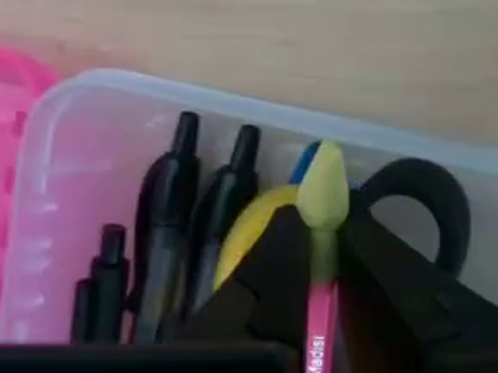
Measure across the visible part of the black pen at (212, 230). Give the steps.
True size ≈ 4.1 cm
Endpoints: (186, 288), (258, 131)
Size in pixels = √((258 − 186)² + (288 − 131)²) = 173 px
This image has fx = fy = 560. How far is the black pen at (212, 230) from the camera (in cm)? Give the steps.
Distance = focal length × true size / size in pixels = 560 × 4.1 / 173 = 13.3 cm
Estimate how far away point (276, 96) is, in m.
0.146
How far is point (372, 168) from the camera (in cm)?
12.5
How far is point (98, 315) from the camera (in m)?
0.135
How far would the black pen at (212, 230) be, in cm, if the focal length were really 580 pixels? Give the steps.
Distance = focal length × true size / size in pixels = 580 × 4.1 / 173 = 13.7 cm
